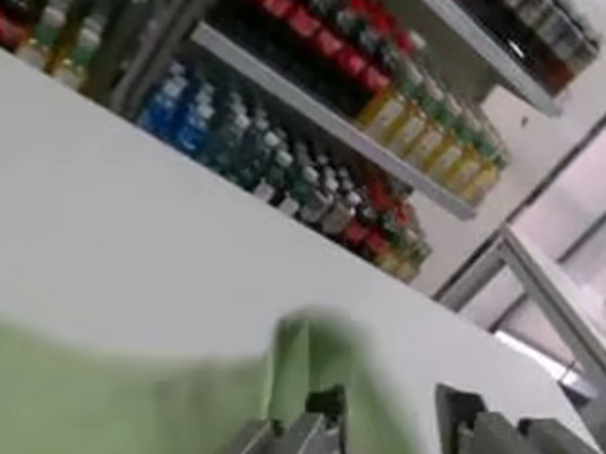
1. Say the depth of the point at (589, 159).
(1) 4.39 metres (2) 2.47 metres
2
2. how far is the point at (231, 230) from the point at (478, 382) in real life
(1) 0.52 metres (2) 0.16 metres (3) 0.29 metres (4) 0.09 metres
3
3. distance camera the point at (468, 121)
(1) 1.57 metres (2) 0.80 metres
1
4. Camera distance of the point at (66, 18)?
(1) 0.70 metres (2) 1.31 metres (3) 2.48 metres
2
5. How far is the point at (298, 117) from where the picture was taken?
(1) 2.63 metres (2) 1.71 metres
2
